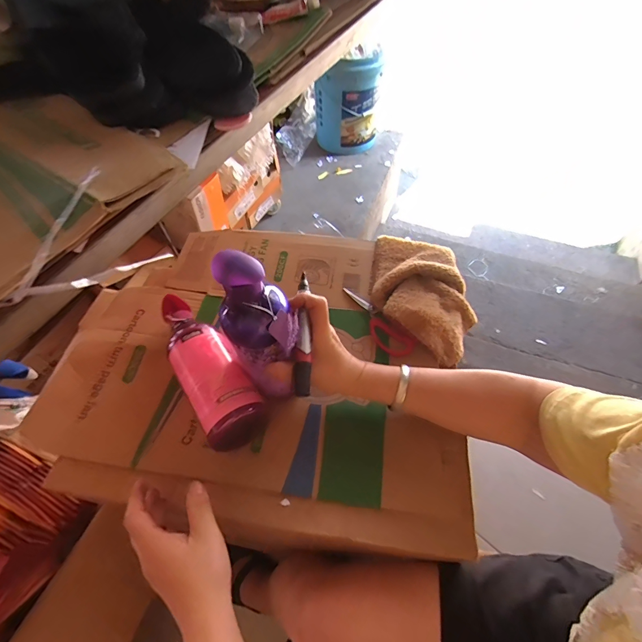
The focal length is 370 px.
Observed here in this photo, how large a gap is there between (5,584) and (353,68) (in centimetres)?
150.7

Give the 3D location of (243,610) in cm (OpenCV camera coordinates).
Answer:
(-14.5, 54.4, 68.9)

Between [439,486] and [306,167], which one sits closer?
[439,486]

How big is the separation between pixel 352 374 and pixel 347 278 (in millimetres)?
213

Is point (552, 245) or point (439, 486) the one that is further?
point (552, 245)

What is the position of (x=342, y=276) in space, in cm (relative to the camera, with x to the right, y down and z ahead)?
(3.5, -7.2, 59.8)

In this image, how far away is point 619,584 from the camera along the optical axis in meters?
0.244

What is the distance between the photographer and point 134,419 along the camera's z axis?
47.9cm

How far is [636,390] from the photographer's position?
1.006m

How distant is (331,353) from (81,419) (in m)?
0.333

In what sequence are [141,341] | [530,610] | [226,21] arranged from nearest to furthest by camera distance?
[530,610], [226,21], [141,341]

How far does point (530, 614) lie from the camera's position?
1.243ft

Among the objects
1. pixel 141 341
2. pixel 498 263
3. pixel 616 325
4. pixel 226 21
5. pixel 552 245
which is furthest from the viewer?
pixel 552 245

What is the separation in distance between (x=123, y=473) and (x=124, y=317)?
0.233 m

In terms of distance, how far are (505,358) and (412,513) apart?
82.9cm

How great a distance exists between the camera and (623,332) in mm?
1062

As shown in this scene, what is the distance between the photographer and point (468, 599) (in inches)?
15.54

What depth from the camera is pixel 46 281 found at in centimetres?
26.9

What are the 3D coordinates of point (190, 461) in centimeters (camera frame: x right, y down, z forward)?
(-15.8, 17.0, 44.4)

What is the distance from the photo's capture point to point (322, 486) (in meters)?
0.516

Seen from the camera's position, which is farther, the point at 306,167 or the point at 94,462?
the point at 306,167

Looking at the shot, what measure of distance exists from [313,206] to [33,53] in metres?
1.074

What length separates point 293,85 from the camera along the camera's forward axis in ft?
1.411
